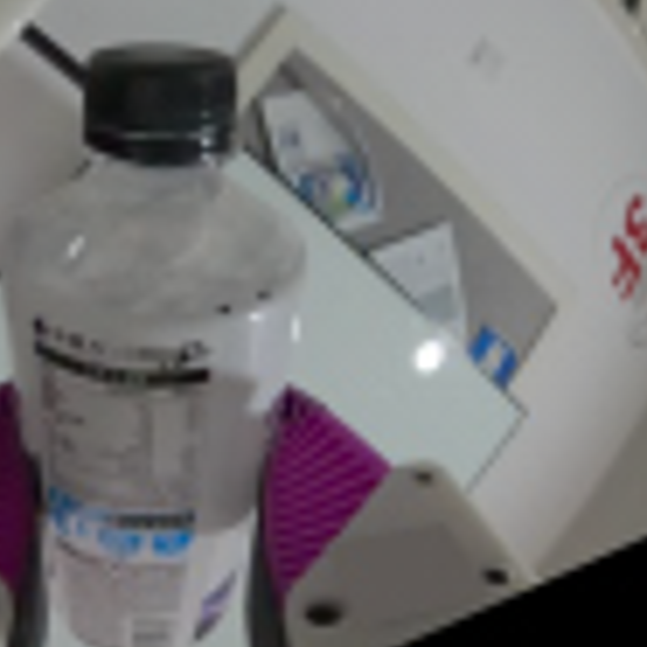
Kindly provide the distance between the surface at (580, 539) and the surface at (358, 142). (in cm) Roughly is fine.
155 cm.

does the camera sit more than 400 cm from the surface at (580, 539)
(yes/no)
No.

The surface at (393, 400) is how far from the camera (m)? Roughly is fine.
0.96 m.

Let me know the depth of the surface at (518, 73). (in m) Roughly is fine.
1.38 m.

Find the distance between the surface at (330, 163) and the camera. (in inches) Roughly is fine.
47 in.

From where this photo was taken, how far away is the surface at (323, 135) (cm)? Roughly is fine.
119 cm.

